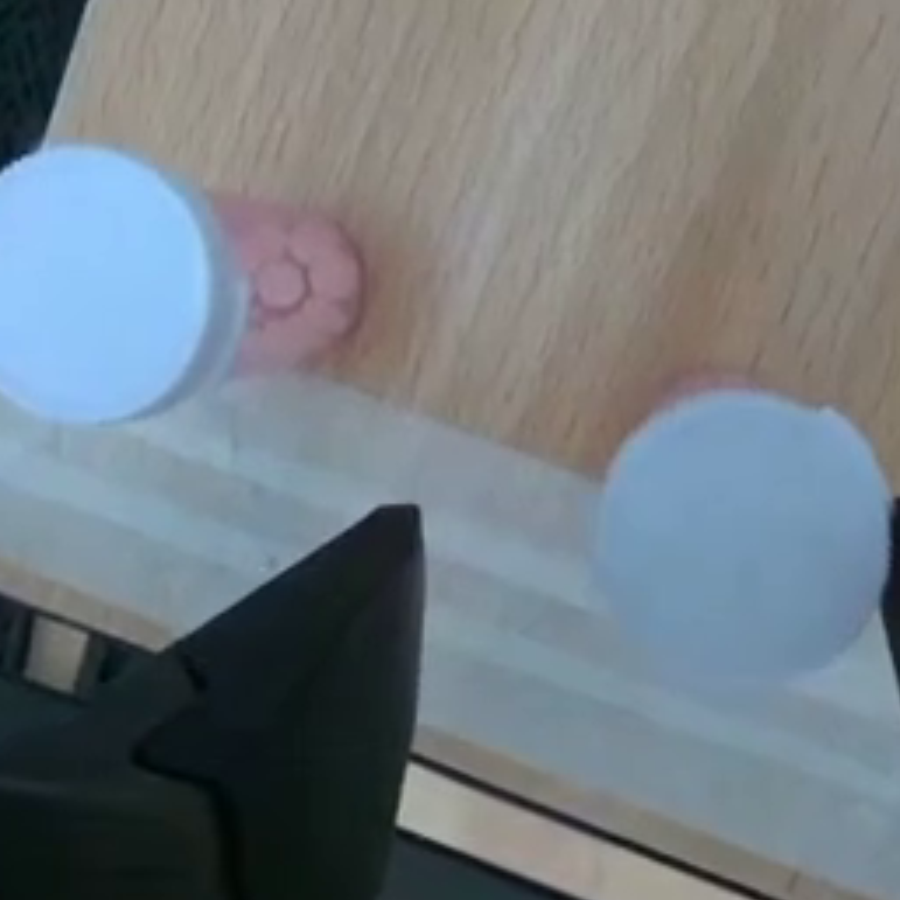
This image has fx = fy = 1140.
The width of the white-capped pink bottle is 1.0 in.
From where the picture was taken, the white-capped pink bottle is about 3.9 in away.
